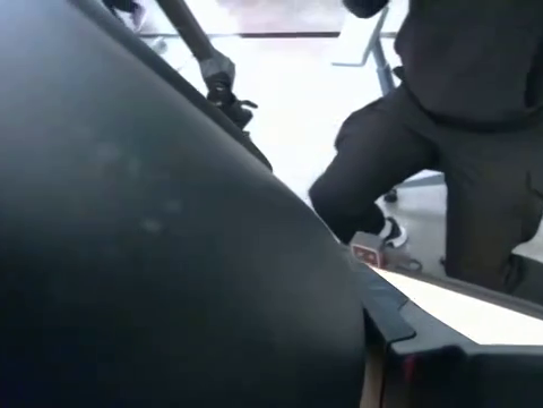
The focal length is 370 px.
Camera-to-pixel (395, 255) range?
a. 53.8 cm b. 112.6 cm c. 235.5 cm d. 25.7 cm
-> a.
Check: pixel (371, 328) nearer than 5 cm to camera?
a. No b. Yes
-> a.
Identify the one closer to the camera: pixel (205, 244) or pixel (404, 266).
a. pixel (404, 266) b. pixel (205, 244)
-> b.
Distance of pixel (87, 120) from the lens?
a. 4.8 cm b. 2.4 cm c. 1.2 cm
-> a.
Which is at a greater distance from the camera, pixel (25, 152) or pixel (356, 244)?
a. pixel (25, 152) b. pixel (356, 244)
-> b.
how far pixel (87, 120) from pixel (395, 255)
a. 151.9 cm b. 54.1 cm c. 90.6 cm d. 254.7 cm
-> b.
